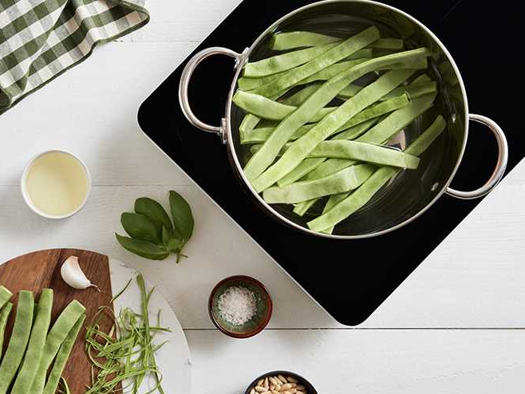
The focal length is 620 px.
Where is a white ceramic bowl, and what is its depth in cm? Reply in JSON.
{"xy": [56, 184], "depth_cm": 61.4}
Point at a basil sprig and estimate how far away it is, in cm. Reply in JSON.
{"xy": [157, 227], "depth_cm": 59.7}
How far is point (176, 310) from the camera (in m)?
0.630
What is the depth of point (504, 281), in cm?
63.3
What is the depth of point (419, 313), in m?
0.636
